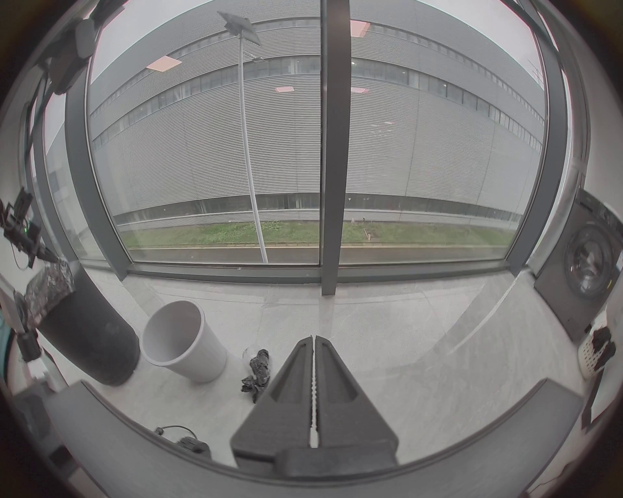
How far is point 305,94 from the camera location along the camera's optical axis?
18.17 inches

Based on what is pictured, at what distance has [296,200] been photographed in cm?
69.1

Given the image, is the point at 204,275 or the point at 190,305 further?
the point at 204,275

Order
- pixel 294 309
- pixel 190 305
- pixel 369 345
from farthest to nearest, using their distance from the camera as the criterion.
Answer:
pixel 294 309 > pixel 369 345 > pixel 190 305

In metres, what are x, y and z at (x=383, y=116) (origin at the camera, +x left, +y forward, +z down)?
(-0.268, 0.492, -0.489)

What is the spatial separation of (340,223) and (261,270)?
1.658 ft

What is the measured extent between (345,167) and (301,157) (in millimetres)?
219

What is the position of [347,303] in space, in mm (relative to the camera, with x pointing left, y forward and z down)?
(-168, 735, 245)

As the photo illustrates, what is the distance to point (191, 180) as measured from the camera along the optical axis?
630 mm

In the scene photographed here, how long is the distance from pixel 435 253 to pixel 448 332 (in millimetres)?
456

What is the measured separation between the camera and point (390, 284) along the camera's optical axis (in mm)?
814

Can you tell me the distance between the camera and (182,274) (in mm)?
829

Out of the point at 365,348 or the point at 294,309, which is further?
the point at 294,309

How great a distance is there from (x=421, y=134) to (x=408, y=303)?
2.431 ft

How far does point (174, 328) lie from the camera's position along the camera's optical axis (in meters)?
0.46

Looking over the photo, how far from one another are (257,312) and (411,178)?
2.921 feet

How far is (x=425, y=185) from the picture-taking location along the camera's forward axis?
2.075 ft

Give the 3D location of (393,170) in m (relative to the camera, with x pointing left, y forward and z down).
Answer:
(-0.337, 0.607, -0.323)

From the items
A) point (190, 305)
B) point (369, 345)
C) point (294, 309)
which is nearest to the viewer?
point (190, 305)

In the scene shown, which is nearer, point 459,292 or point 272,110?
point 272,110

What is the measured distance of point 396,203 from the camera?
0.69 metres

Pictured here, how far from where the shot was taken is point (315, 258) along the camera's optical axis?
856 mm

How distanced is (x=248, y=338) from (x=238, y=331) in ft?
0.19
